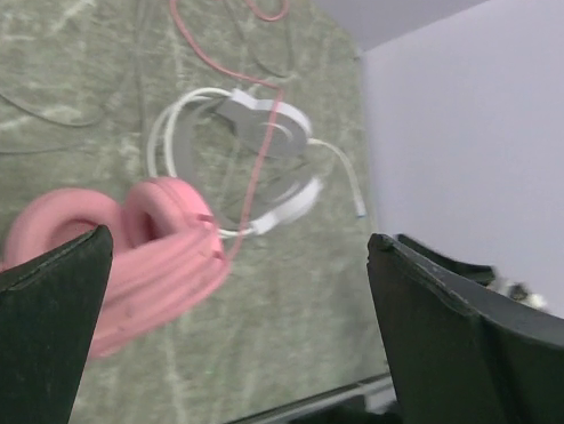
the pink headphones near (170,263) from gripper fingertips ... 131 mm
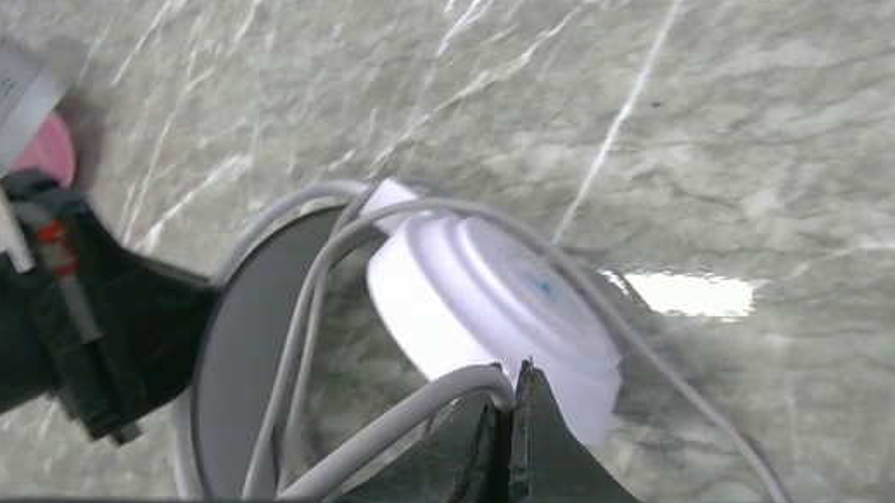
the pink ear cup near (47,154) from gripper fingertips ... 443 mm
